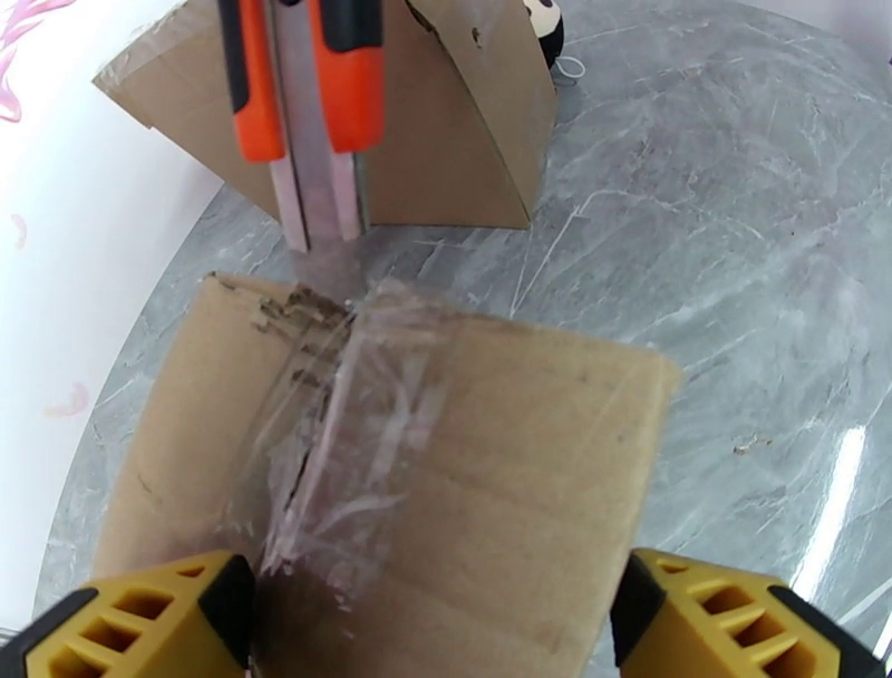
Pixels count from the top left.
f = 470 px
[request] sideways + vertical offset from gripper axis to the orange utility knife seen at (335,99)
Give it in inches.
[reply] 0.8 inches left, 3.5 inches up
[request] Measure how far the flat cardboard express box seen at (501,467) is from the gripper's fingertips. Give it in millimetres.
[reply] about 31 millimetres
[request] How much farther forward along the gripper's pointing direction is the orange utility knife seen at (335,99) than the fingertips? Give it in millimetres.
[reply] about 26 millimetres
